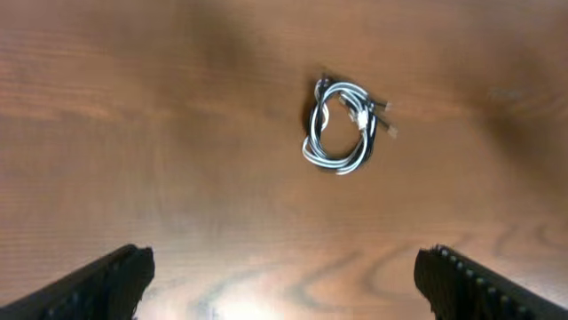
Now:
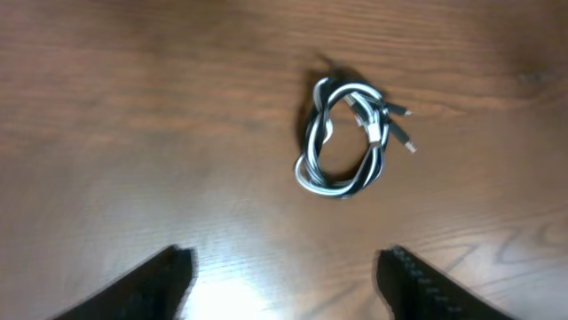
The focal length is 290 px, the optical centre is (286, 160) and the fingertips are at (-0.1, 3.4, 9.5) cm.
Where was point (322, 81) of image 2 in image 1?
[320, 81]
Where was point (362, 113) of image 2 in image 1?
[352, 108]
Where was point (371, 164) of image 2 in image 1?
[363, 147]
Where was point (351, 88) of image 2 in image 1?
[341, 85]
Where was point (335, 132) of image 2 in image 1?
[332, 121]
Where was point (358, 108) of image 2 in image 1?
[349, 106]
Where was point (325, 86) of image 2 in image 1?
[323, 85]
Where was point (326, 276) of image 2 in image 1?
[330, 241]
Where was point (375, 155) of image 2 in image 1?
[366, 140]
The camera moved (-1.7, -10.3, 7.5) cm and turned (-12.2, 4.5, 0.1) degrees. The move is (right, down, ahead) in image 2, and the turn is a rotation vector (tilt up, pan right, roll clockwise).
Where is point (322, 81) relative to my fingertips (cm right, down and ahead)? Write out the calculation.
Match in image 1: (320, 81)
Lens distortion: small
With the camera's turn undone = (320, 81) rotated by (12.2, -4.5, -0.1) degrees = (299, 10)
Parallax in y = 10 - 81 = -71 px
Pixels from centre = 10 - 160 = -150 px
Depth = (focal length × move down - pixels from centre × move ahead) / parallax = (290 × (-10.3) - (-150) × 7.5) / (-71) = (-2987 - (-1125)) / (-71) = -1862 / (-71) = 26.2 cm
Right of the camera = (x - centre x) × depth / focal length = (322 - 286) × 26.2 / 290 = 3.3 cm
Down from the camera = (y - centre y) × depth / focal length = (81 - 160) × 26.2 / 290 = -7.1 cm
Offset = (right, down, depth) - fingertips = (3.3, -7.1, 26.2) - (-0.1, 3.4, 9.5) = (3.4, -10.5, 16.7) cm
Would the fingertips close on that exact spot? no
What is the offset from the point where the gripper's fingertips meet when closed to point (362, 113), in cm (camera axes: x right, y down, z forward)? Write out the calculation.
Match in image 1: (352, 108)
Lens distortion: small
With the camera's turn undone = (352, 108) rotated by (12.2, -4.5, -0.1) degrees = (332, 42)
Parallax in y = 42 - 113 = -71 px
Pixels from centre = 42 - 160 = -118 px
Depth = (focal length × move down - pixels from centre × move ahead) / parallax = (290 × (-10.3) - (-118) × 7.5) / (-71) = (-2987 - (-885)) / (-71) = -2102 / (-71) = 29.6 cm
Right of the camera = (x - centre x) × depth / focal length = (362 - 286) × 29.6 / 290 = 7.8 cm
Down from the camera = (y - centre y) × depth / focal length = (113 - 160) × 29.6 / 290 = -4.8 cm
Offset = (right, down, depth) - fingertips = (7.8, -4.8, 29.6) - (-0.1, 3.4, 9.5) = (7.9, -8.2, 20.1) cm
Would the fingertips close on that exact spot? no
